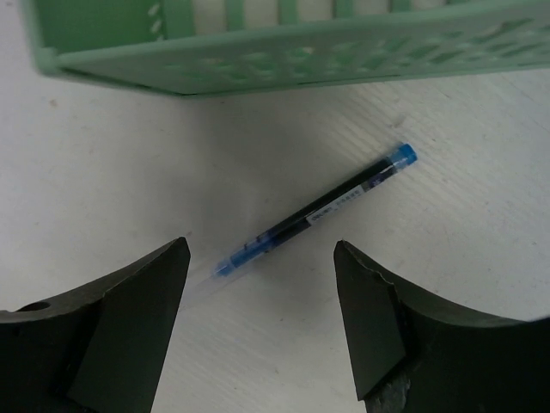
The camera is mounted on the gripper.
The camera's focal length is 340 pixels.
the blue pen at (318, 216)–the point at (228, 146) distance (inches) ... 2.2
shallower of the blue pen at (318, 216) and the point at (483, 314) ... point at (483, 314)
the point at (493, 251) z-depth (inches) ... 6.5
camera range gap the point at (343, 69) over the point at (72, 307) (inches) ... 1.8
